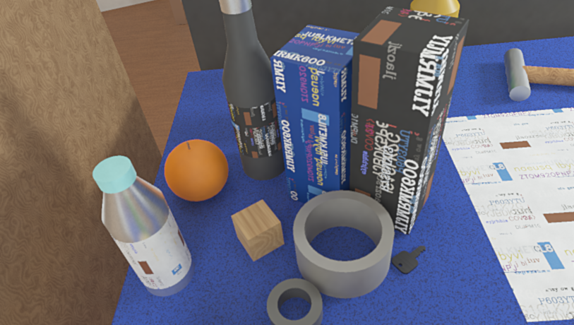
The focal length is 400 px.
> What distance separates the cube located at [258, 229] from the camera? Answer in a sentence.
That's 41.2 cm.
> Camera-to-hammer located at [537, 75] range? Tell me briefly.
Depth: 59.5 cm.
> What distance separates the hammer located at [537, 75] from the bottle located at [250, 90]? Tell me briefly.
Straight line: 45.1 cm.
